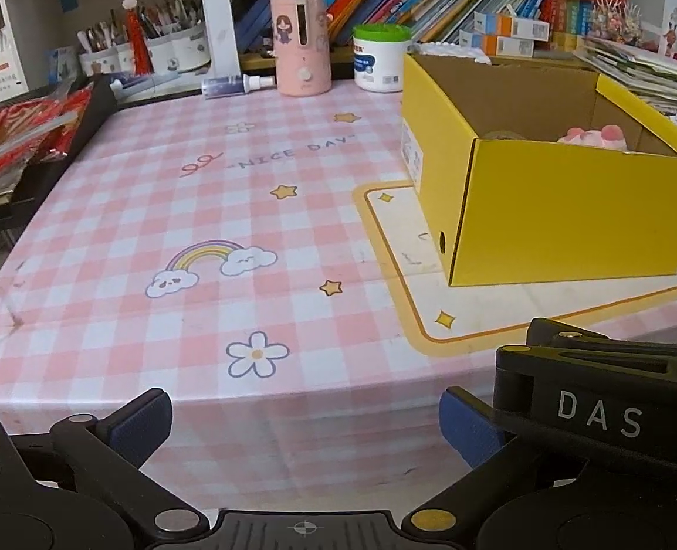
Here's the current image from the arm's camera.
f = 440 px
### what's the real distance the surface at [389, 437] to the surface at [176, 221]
approx. 26.6cm

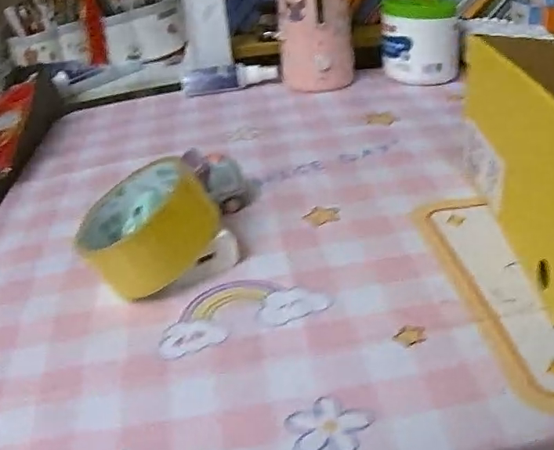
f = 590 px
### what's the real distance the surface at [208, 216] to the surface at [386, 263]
approx. 11.8cm

